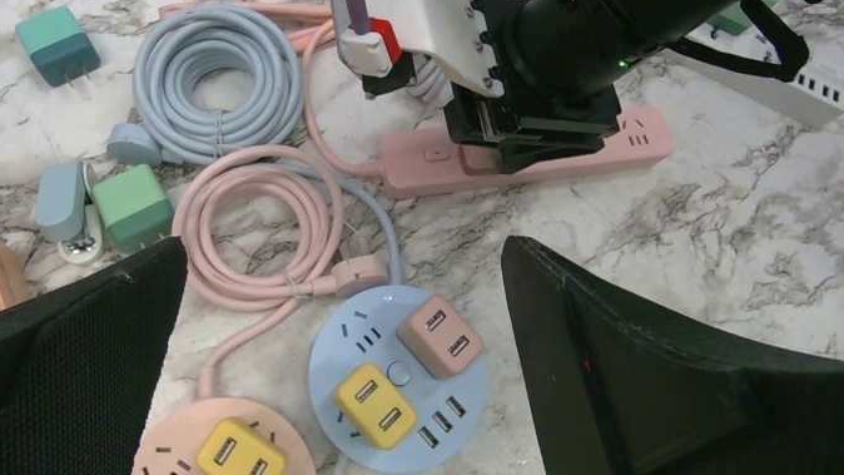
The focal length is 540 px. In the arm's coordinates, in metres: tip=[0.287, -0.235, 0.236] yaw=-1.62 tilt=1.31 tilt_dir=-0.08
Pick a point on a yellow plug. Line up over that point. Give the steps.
Yellow plug: pixel (367, 396)
Spot straight below the gripper: (316, 348)
Gap right in the image: about 0.025 m
Gap up in the image: about -0.030 m
Image right, in the arm's axes = (cos(yaw), sin(yaw)) = (cos(-1.62), sin(-1.62)) = (-0.049, -0.999)
Image up, in the arm's axes = (-sin(yaw), cos(yaw)) = (0.999, -0.049)
Move = gap right * image right + gap up * image up = 0.025 * (-0.049, -0.999) + (-0.030) * (0.999, -0.049) = (-0.031, -0.024) m
Goal = tip + move = (0.287, -0.235) + (-0.031, -0.024) = (0.256, -0.259) m
Distance to move = sqrt((-0.031)^2 + (-0.024)^2) = 0.039 m
Lined up before moving (within 0.02 m)? 0.039 >= 0.02, so no
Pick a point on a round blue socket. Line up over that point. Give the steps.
Round blue socket: pixel (356, 340)
Spot straight below the gripper: (316, 348)
Gap right in the image: about 0.025 m
Gap up in the image: about 0.005 m
Image right, in the arm's axes = (cos(yaw), sin(yaw)) = (cos(-1.62), sin(-1.62)) = (-0.049, -0.999)
Image up, in the arm's axes = (-sin(yaw), cos(yaw)) = (0.999, -0.049)
Move = gap right * image right + gap up * image up = 0.025 * (-0.049, -0.999) + 0.005 * (0.999, -0.049) = (0.004, -0.025) m
Goal = tip + move = (0.287, -0.235) + (0.004, -0.025) = (0.291, -0.260) m
Distance to move = sqrt(0.004^2 + (-0.025)^2) = 0.025 m
Lined up before moving (within 0.02 m)? 0.025 >= 0.02, so no
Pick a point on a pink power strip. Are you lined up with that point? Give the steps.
Pink power strip: pixel (433, 167)
Spot straight below the gripper: (316, 348)
Gap right in the image: about 0.078 m
Gap up in the image: about 0.124 m
Image right, in the arm's axes = (cos(yaw), sin(yaw)) = (cos(-1.62), sin(-1.62)) = (-0.049, -0.999)
Image up, in the arm's axes = (-sin(yaw), cos(yaw)) = (0.999, -0.049)
Move = gap right * image right + gap up * image up = 0.078 * (-0.049, -0.999) + 0.124 * (0.999, -0.049) = (0.120, -0.084) m
Goal = tip + move = (0.287, -0.235) + (0.120, -0.084) = (0.407, -0.319) m
Distance to move = sqrt(0.120^2 + (-0.084)^2) = 0.146 m
Lined up (within 0.02 m)? 0.146 >= 0.02, so no
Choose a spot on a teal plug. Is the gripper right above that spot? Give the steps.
Teal plug: pixel (54, 39)
Spot straight below the gripper: (316, 348)
Gap right in the image: about -0.195 m
Gap up in the image: about 0.210 m
Image right, in the arm's axes = (cos(yaw), sin(yaw)) = (cos(-1.62), sin(-1.62)) = (-0.049, -0.999)
Image up, in the arm's axes = (-sin(yaw), cos(yaw)) = (0.999, -0.049)
Move = gap right * image right + gap up * image up = -0.195 * (-0.049, -0.999) + 0.210 * (0.999, -0.049) = (0.219, 0.185) m
Goal = tip + move = (0.287, -0.235) + (0.219, 0.185) = (0.506, -0.050) m
Distance to move = sqrt(0.219^2 + 0.185^2) = 0.287 m
Lined up (within 0.02 m)? 0.287 >= 0.02, so no
